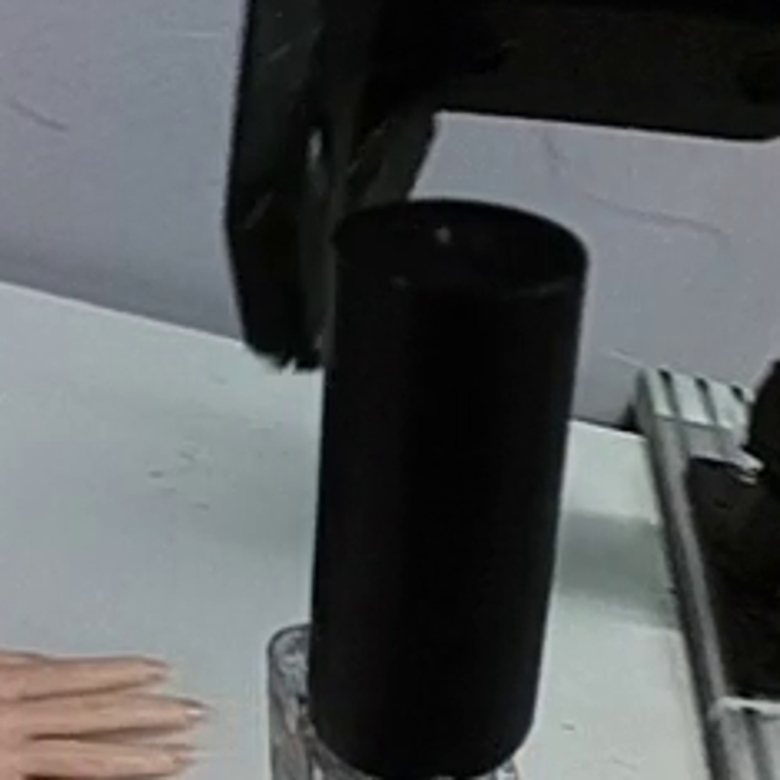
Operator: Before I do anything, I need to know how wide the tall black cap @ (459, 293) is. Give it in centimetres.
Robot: 1.4 cm.
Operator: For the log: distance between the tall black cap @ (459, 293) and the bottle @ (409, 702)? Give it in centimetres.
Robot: 2.6 cm.
